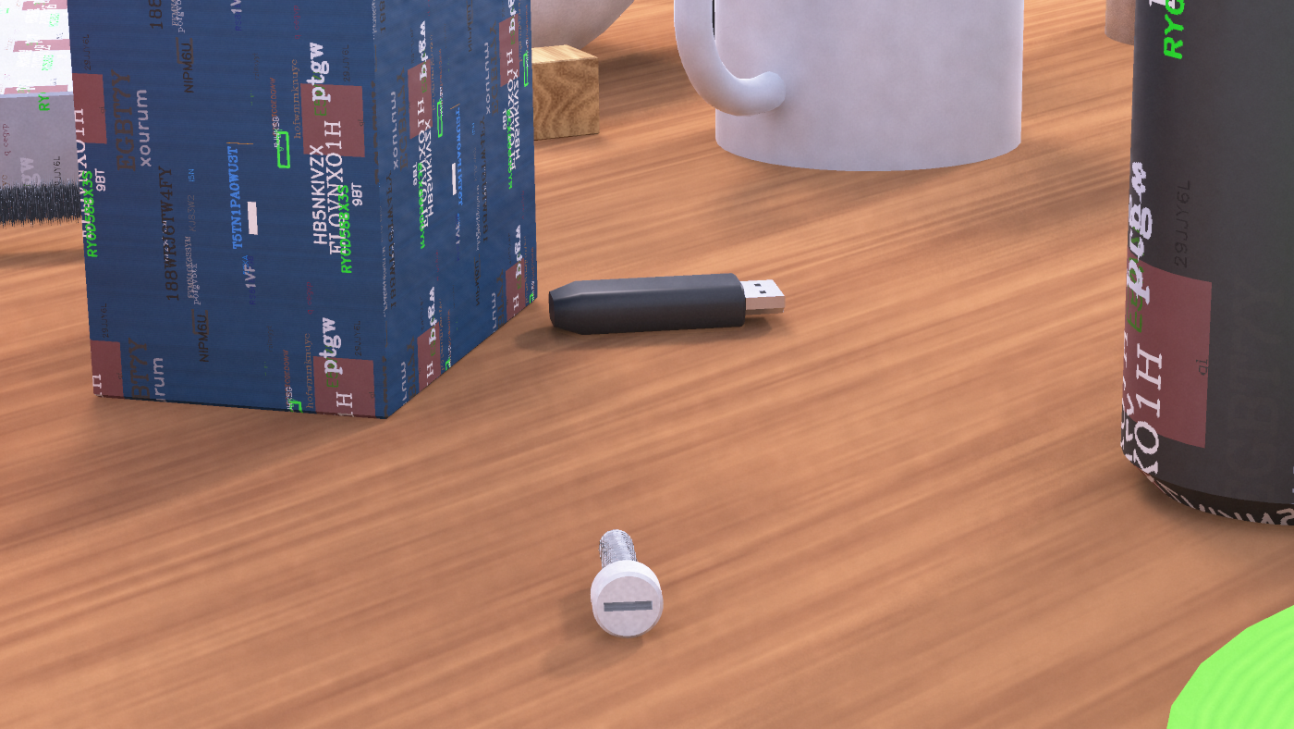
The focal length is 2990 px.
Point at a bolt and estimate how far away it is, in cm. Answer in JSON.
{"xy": [624, 589], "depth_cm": 47.7}
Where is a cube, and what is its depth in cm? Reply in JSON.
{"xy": [565, 92], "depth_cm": 84.6}
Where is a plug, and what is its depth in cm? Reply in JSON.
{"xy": [661, 303], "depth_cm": 65.0}
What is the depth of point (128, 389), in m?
0.609
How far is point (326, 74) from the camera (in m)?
0.577
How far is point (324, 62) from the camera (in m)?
0.577
